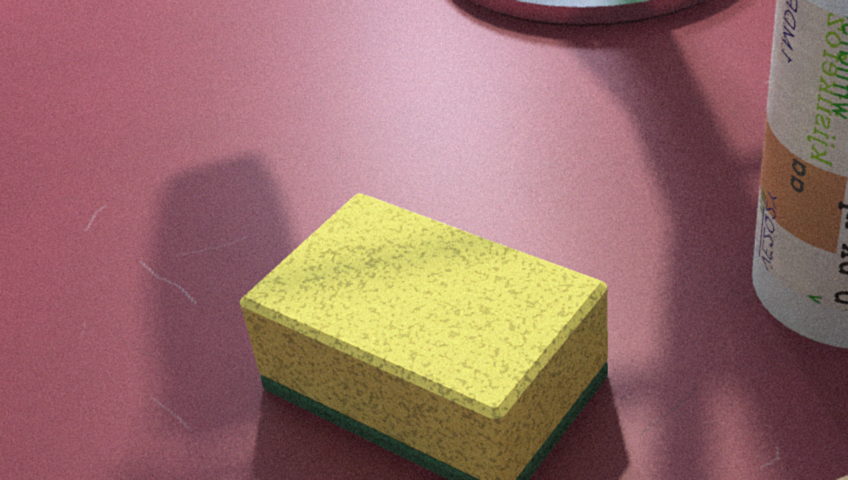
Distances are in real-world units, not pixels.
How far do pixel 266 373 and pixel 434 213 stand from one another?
0.314 ft

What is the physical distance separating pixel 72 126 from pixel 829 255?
30.2cm

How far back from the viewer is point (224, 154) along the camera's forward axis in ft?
1.54

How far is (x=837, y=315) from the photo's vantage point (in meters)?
0.35

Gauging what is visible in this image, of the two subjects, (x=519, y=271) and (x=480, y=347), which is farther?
(x=519, y=271)

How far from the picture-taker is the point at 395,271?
35.2 cm

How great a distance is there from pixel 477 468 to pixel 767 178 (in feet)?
0.39

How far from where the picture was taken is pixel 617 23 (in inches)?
20.15

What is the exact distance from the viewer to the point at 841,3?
0.974ft

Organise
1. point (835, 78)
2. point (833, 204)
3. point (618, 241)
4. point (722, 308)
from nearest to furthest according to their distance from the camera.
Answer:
point (835, 78)
point (833, 204)
point (722, 308)
point (618, 241)

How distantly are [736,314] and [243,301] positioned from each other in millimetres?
150

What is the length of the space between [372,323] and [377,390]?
18 mm

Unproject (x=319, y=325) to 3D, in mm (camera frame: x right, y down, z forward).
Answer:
(-29, 23, 338)

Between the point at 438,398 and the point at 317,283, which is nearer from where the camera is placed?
the point at 438,398

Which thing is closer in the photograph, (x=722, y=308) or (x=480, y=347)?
(x=480, y=347)

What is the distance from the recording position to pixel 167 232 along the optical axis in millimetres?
438

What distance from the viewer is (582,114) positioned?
467mm

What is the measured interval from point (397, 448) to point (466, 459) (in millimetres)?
26

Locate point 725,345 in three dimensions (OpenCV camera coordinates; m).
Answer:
(0.090, 0.032, 0.368)

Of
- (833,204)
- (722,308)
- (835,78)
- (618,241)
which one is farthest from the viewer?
(618,241)

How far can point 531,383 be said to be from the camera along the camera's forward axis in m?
0.32

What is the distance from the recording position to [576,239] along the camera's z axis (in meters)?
0.41

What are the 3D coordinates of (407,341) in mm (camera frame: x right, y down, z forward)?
(-4, 27, 329)
